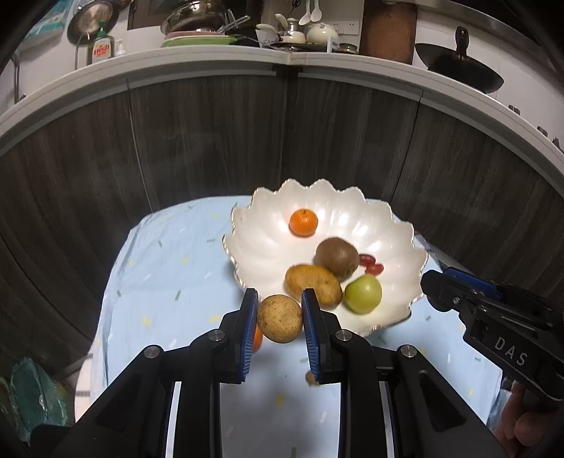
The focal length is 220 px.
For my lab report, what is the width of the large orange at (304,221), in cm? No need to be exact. Approximately 4 centimetres.
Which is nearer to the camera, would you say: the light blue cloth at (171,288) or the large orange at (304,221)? The light blue cloth.
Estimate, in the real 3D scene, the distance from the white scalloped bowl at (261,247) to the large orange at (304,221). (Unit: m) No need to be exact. Approximately 0.08 metres.
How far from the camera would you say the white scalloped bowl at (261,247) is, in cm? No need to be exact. Approximately 32 centimetres.
